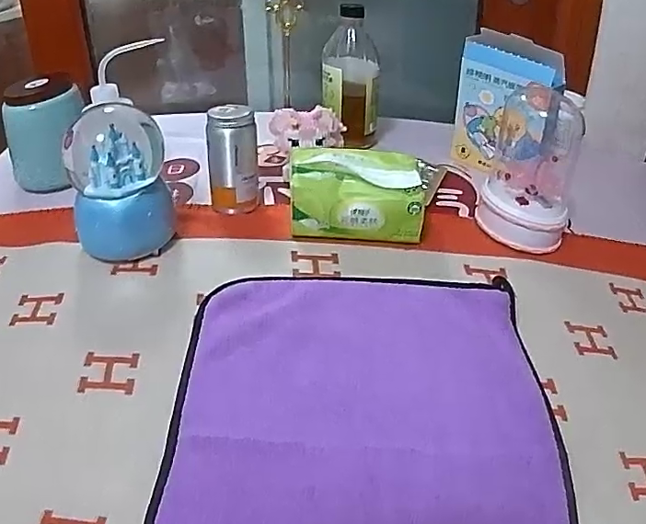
Prompt: Measure how far the bottle at [350, 79] and the dome at [529, 176] are from each other.
Response: 262 mm

Prompt: How far is the tissue pack at [359, 196] from where the picture was taken?
Response: 557 mm

Prompt: I want to know how far the jar at [37, 134] is from the camera.
Response: 615 mm

Prompt: Please report the distance between the lens and the snow globe at [120, 180].
Response: 513 mm

